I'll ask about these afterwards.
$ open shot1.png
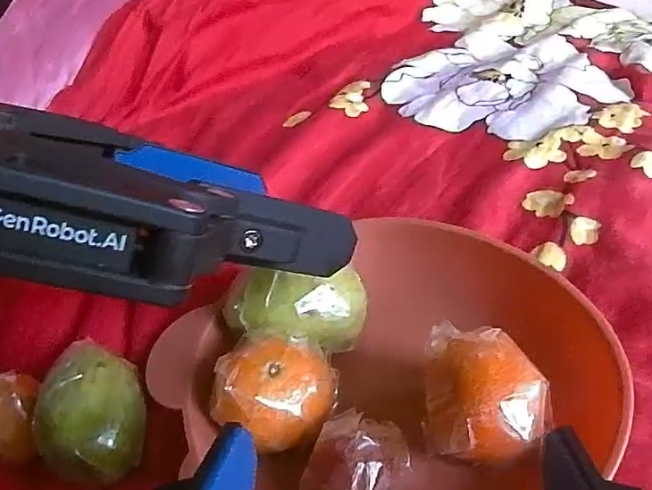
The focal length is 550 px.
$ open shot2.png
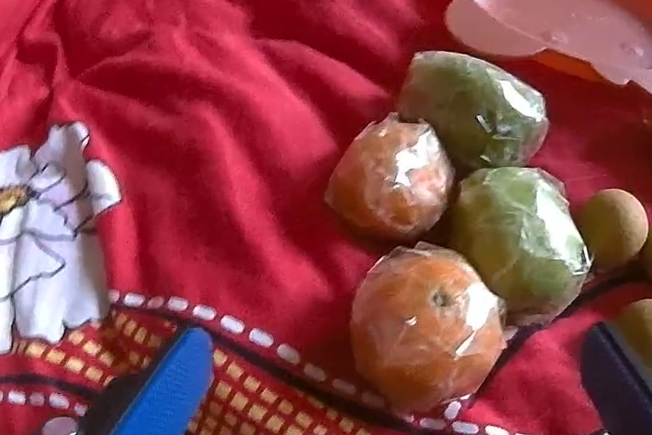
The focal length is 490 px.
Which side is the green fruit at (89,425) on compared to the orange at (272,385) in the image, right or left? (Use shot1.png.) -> left
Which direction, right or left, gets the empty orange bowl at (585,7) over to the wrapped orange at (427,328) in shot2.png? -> left
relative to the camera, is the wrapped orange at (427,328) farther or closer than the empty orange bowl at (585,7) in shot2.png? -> closer
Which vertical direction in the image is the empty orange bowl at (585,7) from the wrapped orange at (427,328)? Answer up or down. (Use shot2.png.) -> up
